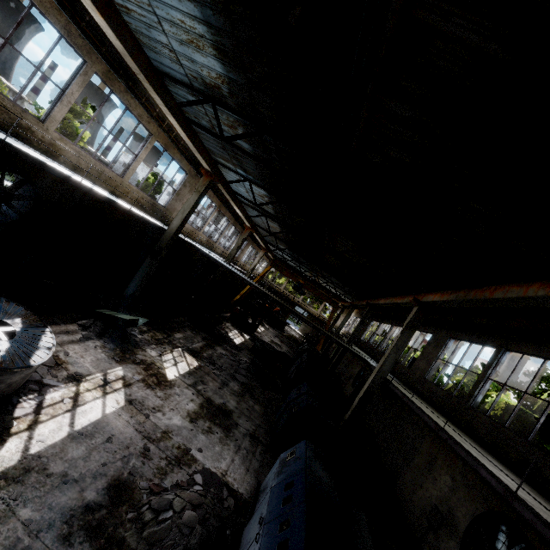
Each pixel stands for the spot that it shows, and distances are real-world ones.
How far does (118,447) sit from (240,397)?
618 cm

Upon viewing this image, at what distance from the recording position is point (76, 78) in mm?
9523

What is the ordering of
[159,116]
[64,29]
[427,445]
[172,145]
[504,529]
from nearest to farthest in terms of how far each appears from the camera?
[504,529] < [64,29] < [427,445] < [159,116] < [172,145]

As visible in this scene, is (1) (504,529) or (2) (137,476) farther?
(1) (504,529)

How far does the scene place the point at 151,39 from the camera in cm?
964

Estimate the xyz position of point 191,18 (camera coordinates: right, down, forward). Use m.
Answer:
(-2.31, -7.06, 7.57)

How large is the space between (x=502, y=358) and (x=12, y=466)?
47.2 ft

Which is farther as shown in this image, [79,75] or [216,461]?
[79,75]

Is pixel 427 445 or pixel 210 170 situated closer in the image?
pixel 427 445

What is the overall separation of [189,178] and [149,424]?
49.2 feet

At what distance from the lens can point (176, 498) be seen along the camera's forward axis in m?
5.26

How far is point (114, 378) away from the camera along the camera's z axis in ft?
25.7

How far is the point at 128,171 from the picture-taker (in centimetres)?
1351

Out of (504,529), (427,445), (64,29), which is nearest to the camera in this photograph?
(504,529)

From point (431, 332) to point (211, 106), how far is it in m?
17.1

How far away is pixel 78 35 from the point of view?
29.2 feet

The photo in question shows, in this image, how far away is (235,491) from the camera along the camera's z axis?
674cm

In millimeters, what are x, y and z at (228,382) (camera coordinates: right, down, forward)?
(-2074, 4777, 12180)

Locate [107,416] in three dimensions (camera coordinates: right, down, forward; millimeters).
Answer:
(-3939, 3331, 6480)

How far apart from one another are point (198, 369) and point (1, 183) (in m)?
9.62

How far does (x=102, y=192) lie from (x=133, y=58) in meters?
4.80

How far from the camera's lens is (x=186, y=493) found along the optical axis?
543cm

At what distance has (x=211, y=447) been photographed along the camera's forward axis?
768 centimetres
